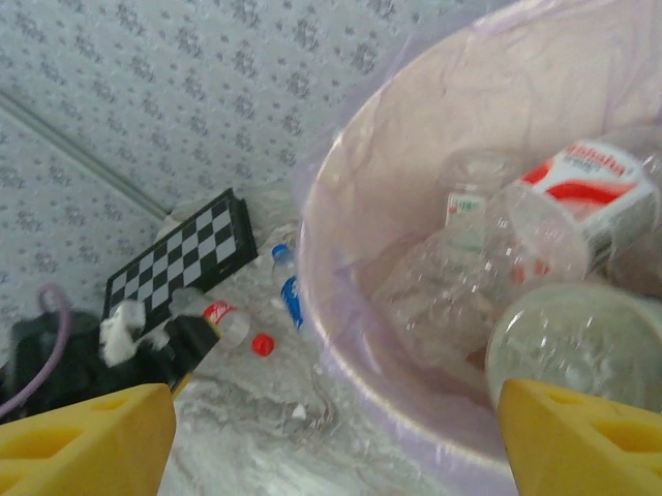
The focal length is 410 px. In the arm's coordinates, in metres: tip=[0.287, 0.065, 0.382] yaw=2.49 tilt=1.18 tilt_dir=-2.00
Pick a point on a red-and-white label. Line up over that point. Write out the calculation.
Red-and-white label: at (594, 178)
Spot straight below the gripper: (438, 459)
Gap right in the picture ~ 0.098 m
Gap up in the picture ~ 0.130 m
Picture right, in the arm's axes = (cos(yaw), sin(yaw)) = (cos(2.49), sin(2.49)) = (-0.795, 0.606)
Picture up, in the arm's axes = (-sin(yaw), cos(yaw)) = (-0.606, -0.795)
Move = gap right * picture right + gap up * picture up = 0.098 * (-0.795, 0.606) + 0.130 * (-0.606, -0.795) = (-0.157, -0.044) m
Goal = tip + move = (0.287, 0.065) + (-0.157, -0.044) = (0.130, 0.021) m
Distance to move = sqrt((-0.157)**2 + (-0.044)**2) = 0.163 m
Lined up before moving (within 0.02 m)? 0.163 >= 0.02, so no
